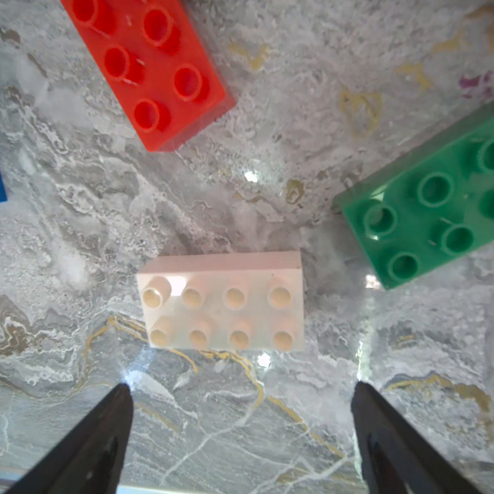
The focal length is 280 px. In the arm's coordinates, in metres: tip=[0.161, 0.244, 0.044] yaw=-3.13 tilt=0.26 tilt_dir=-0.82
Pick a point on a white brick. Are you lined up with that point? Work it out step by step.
White brick: pixel (222, 299)
Going straight down, the gripper lands at: (255, 337)
Gap right in the image: about -0.010 m
Gap up in the image: about 0.027 m
Image right, in the arm's axes = (cos(yaw), sin(yaw)) = (cos(-3.13), sin(-3.13)) = (-1.000, -0.012)
Image up, in the arm's axes = (-sin(yaw), cos(yaw)) = (0.012, -1.000)
Move = gap right * image right + gap up * image up = -0.010 * (-1.000, -0.012) + 0.027 * (0.012, -1.000) = (0.010, -0.027) m
Goal = tip + move = (0.161, 0.244) + (0.010, -0.027) = (0.171, 0.217) m
Length of the move = sqrt(0.010^2 + (-0.027)^2) = 0.029 m
Lined up (within 0.02 m)? 0.029 >= 0.02, so no
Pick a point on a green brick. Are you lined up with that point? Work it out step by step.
Green brick: pixel (476, 180)
Going straight down, the gripper lands at: (255, 337)
Gap right in the image: about 0.066 m
Gap up in the image: about 0.068 m
Image right, in the arm's axes = (cos(yaw), sin(yaw)) = (cos(-3.13), sin(-3.13)) = (-1.000, -0.012)
Image up, in the arm's axes = (-sin(yaw), cos(yaw)) = (0.012, -1.000)
Move = gap right * image right + gap up * image up = 0.066 * (-1.000, -0.012) + 0.068 * (0.012, -1.000) = (-0.065, -0.069) m
Goal = tip + move = (0.161, 0.244) + (-0.065, -0.069) = (0.096, 0.175) m
Length of the move = sqrt((-0.065)^2 + (-0.069)^2) = 0.095 m
Lined up (within 0.02 m)? 0.095 >= 0.02, so no
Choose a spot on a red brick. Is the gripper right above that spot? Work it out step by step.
Red brick: pixel (152, 63)
Going straight down, the gripper lands at: (255, 337)
Gap right in the image: about -0.031 m
Gap up in the image: about 0.100 m
Image right, in the arm's axes = (cos(yaw), sin(yaw)) = (cos(-3.13), sin(-3.13)) = (-1.000, -0.012)
Image up, in the arm's axes = (-sin(yaw), cos(yaw)) = (0.012, -1.000)
Move = gap right * image right + gap up * image up = -0.031 * (-1.000, -0.012) + 0.100 * (0.012, -1.000) = (0.032, -0.100) m
Goal = tip + move = (0.161, 0.244) + (0.032, -0.100) = (0.193, 0.144) m
Length of the move = sqrt(0.032^2 + (-0.100)^2) = 0.105 m
Lined up (within 0.02 m)? 0.105 >= 0.02, so no
